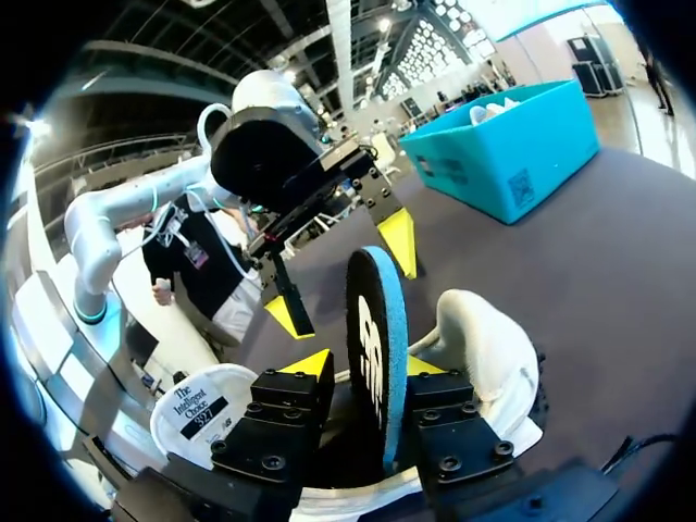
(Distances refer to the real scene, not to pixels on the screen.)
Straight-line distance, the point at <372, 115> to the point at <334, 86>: 161cm.
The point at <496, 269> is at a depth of 23cm.
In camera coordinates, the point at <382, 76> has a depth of 514cm.
